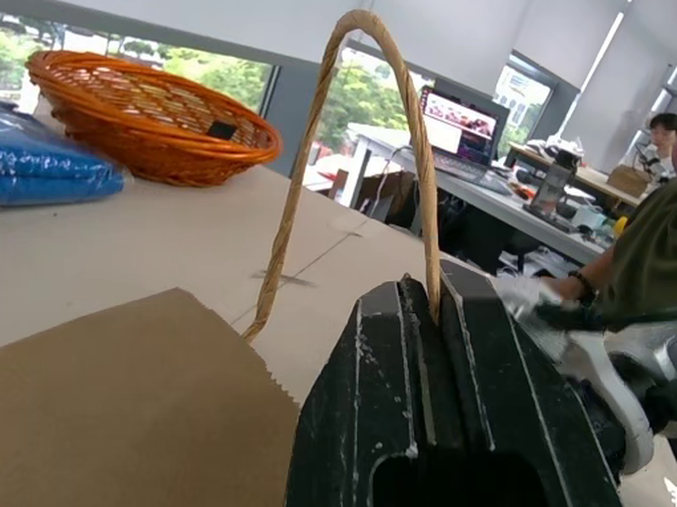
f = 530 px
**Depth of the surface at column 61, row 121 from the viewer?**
54.0 cm.

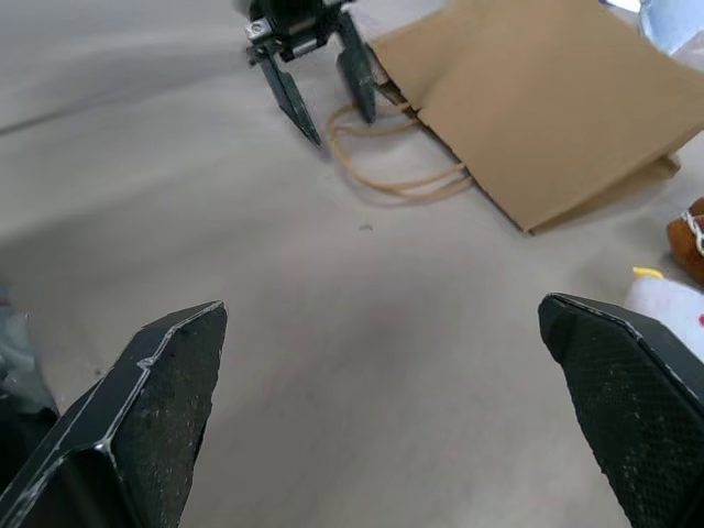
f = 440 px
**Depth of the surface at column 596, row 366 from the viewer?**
8.0 cm.

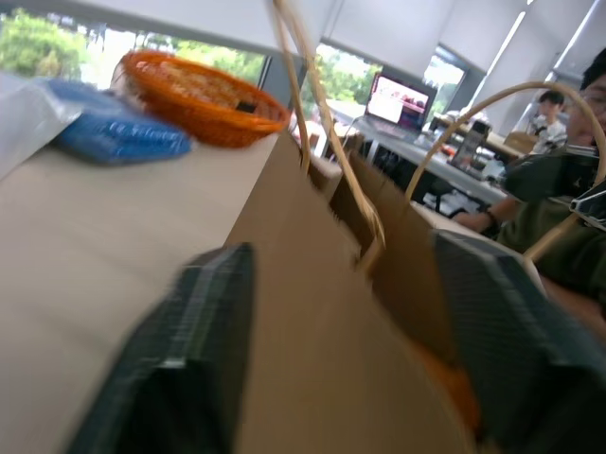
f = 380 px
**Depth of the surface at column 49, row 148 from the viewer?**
40.3 cm.

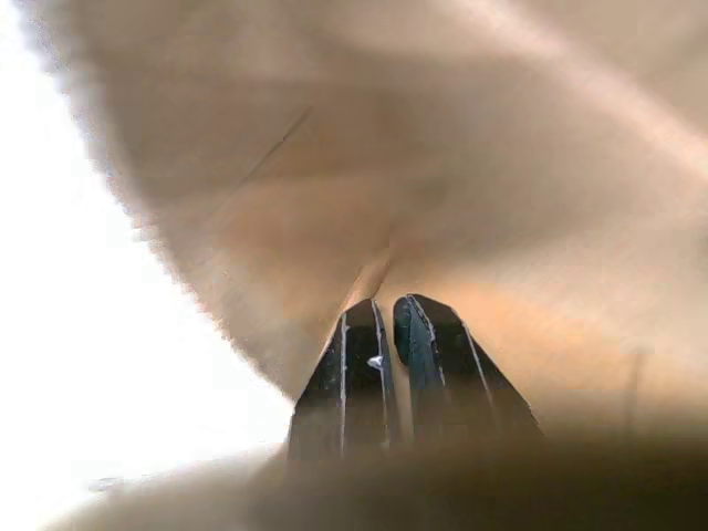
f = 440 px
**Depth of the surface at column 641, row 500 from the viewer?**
5.8 cm.

